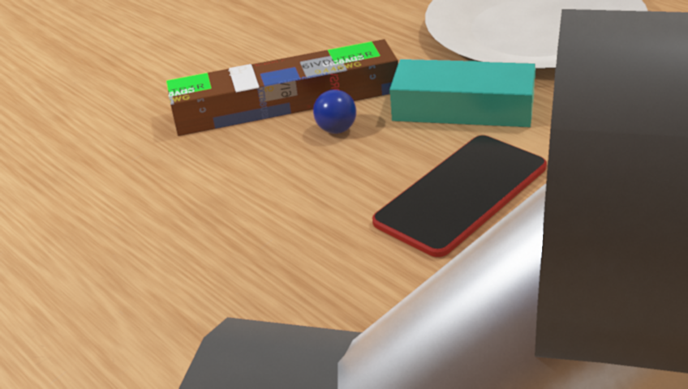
Could you work out the distance between the phone near (x=458, y=195) and the ball near (x=334, y=112)? Answer: Approx. 14.7 cm.
the depth at the ball near (x=334, y=112)? Answer: Approx. 81.7 cm.
Which has the larger depth value, the plate near (x=509, y=27) or the phone near (x=458, y=195)? Answer: The plate.
Does the box near (x=463, y=92) fall at a range of less than 200 cm from the camera? Answer yes or no. Answer: Yes.
